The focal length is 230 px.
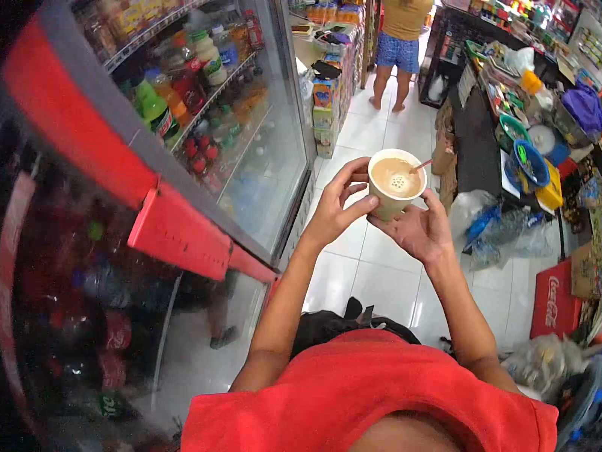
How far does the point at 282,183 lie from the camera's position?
3.698ft

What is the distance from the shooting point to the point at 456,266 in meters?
0.285

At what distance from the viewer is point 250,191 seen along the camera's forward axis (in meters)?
0.959

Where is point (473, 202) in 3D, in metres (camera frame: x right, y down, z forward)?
(0.726, -0.100, 0.774)

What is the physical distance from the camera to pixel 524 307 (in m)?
1.039

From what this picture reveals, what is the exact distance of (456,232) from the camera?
2.947 ft

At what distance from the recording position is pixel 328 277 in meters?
1.401

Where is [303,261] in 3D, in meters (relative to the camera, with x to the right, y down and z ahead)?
(0.003, 0.050, 0.322)

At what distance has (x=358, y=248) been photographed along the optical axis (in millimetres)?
1389

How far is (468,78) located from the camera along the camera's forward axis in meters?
0.992

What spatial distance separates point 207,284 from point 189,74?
98.1 centimetres

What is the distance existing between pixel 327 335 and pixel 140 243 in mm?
377

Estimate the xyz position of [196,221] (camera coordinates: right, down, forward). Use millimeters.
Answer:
(-165, -7, 336)

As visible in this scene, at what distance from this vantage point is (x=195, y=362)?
1154mm

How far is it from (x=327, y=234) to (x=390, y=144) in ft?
5.631

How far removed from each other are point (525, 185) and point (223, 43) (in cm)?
112.3
